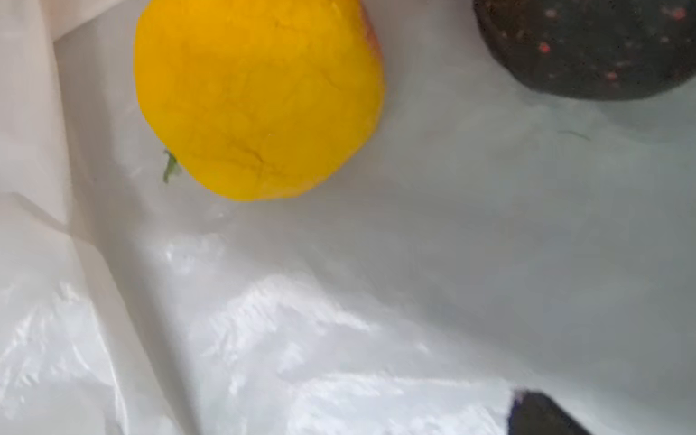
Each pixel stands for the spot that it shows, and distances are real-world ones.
The distance from the spot at column 133, row 417 to the spot at column 629, row 285 is 137mm.
The spot at column 200, row 214 sits 195mm from the camera.
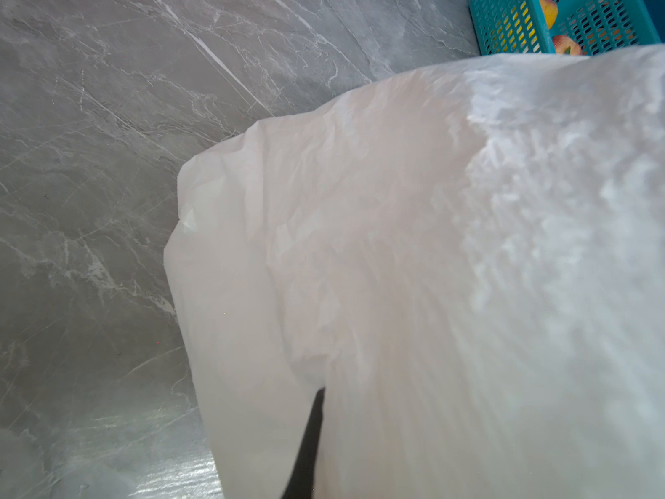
The distance from the spot at column 355, row 26 to the spot at column 157, row 209 is 344mm.
The spot at column 157, row 15 sits 301mm from the camera.
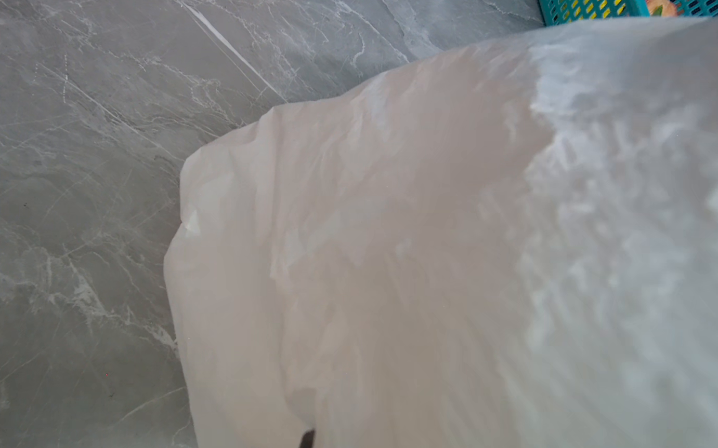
The distance from the spot at column 48, row 78 to the spot at column 172, row 213 is 137mm.
The spot at column 172, row 213 sits 256mm from the camera.
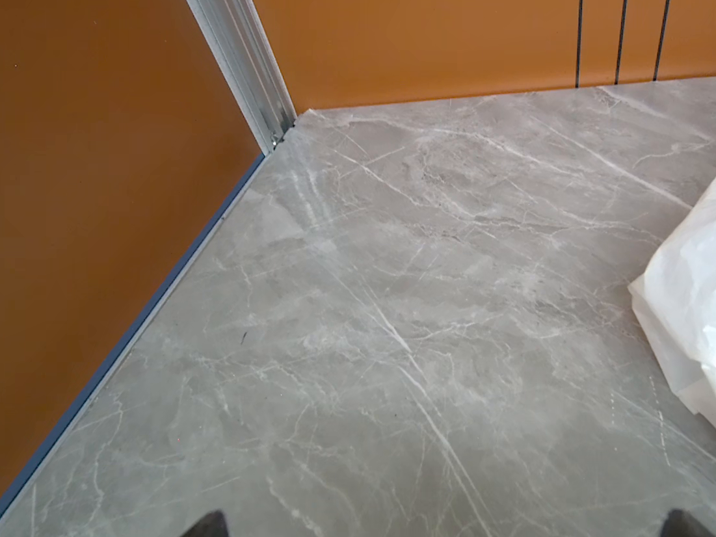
The distance from the spot at column 700, row 123 to the spot at column 451, row 54 is 243mm.
The spot at column 127, row 124 sits 383mm from the camera.
